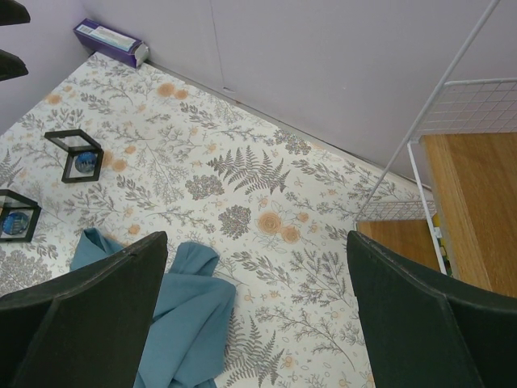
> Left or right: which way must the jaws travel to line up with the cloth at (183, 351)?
left
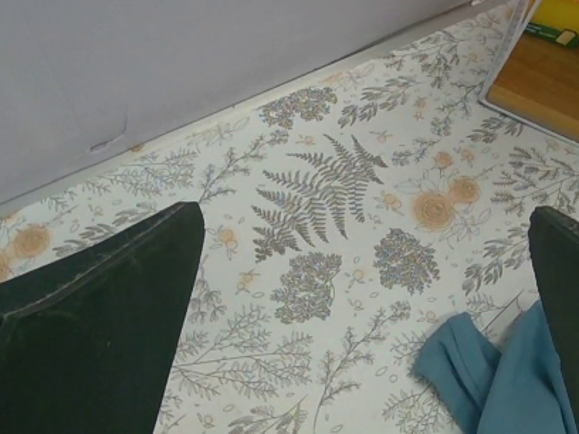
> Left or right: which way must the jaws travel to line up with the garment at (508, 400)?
right
